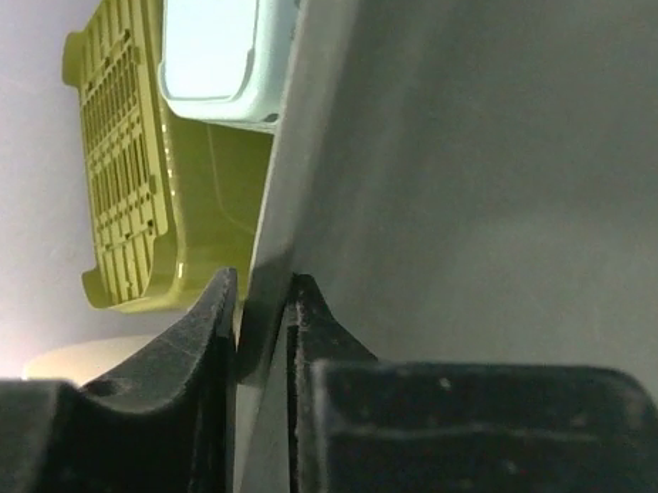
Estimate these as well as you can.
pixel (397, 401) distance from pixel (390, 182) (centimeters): 13.0
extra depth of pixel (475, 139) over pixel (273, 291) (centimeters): 3.9
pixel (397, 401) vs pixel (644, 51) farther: pixel (644, 51)
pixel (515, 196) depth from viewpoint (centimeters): 17.8
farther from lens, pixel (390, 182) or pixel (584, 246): pixel (584, 246)
